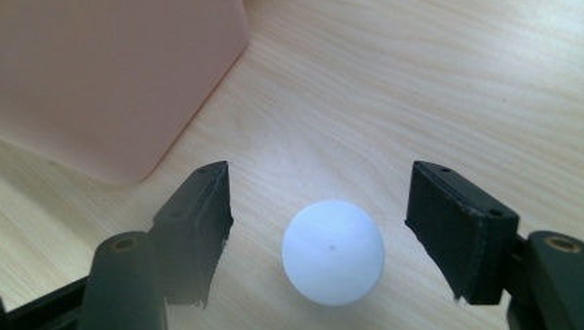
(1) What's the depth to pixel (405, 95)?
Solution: 20 cm
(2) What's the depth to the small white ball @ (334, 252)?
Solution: 12 cm
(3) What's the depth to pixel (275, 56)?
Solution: 22 cm
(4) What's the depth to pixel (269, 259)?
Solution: 17 cm
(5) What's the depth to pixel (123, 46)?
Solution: 13 cm
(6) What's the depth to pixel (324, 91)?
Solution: 21 cm
